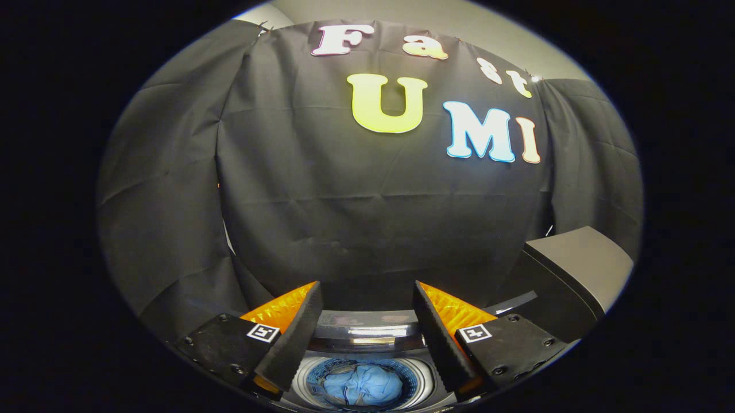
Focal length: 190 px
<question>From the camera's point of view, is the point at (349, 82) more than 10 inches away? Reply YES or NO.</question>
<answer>YES</answer>
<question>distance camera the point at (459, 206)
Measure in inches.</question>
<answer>Depth: 27.7 inches.</answer>
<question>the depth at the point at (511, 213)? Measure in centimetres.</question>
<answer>Looks like 74.4 centimetres.</answer>
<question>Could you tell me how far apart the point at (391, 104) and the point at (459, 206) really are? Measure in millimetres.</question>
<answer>My estimate is 533 millimetres.</answer>
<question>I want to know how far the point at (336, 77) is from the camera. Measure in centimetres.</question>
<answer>The camera is 52.0 centimetres from the point at (336, 77).</answer>
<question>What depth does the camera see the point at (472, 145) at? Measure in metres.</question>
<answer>It's about 0.653 metres away.</answer>
